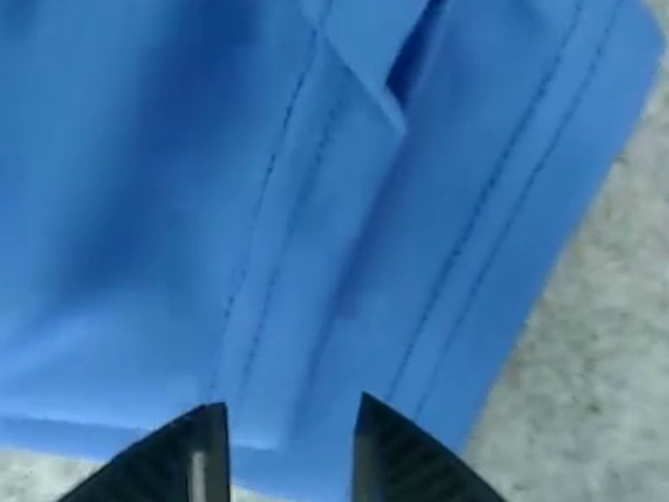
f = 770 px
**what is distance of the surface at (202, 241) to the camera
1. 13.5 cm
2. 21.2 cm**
1

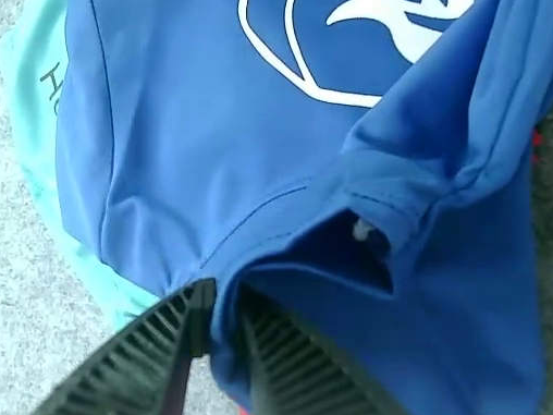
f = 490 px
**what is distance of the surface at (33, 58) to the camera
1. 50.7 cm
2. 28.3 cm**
2

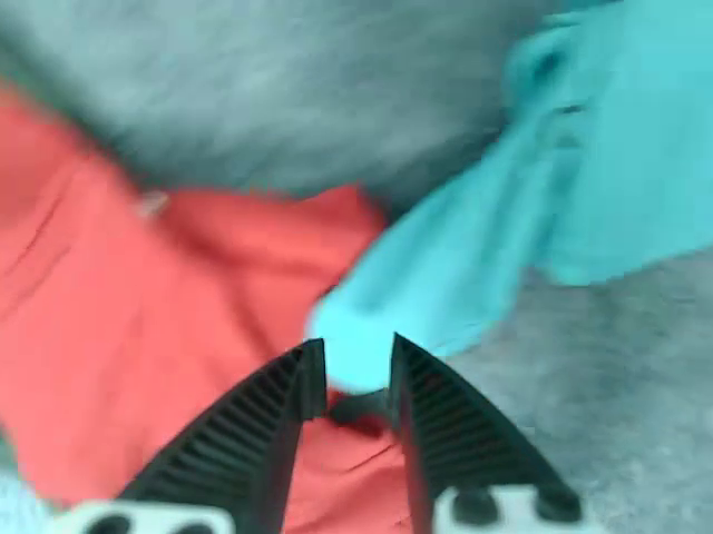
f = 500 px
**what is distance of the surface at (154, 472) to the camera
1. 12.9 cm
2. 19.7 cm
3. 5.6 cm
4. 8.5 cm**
4

